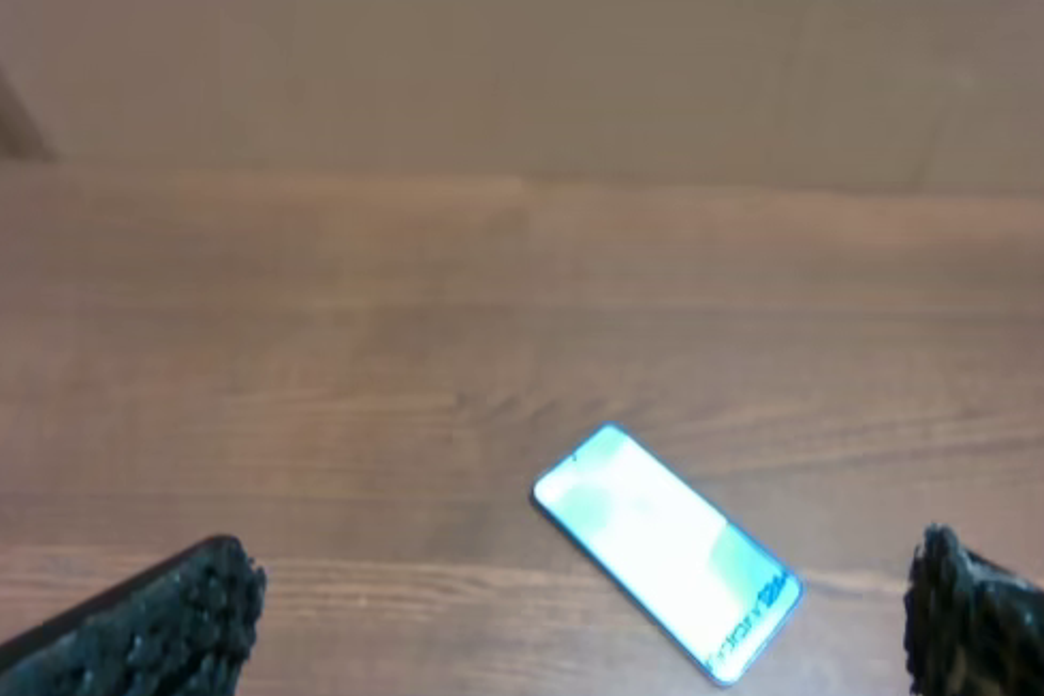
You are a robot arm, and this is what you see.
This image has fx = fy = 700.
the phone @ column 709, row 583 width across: 7.3cm
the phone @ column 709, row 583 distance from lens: 39.4cm
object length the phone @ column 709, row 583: 15.8cm
